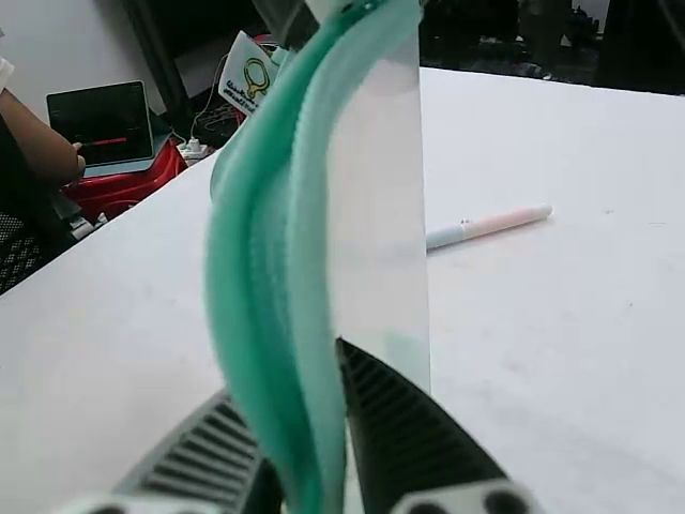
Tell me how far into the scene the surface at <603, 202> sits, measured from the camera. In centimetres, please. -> 38.2 centimetres.
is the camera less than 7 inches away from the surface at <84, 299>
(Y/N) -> N.
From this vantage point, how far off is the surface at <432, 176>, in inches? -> 17.7 inches.
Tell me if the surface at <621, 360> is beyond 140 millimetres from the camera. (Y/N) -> Y.
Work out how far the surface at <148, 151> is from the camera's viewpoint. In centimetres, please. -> 114.3 centimetres.
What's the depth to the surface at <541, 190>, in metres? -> 0.409 metres.
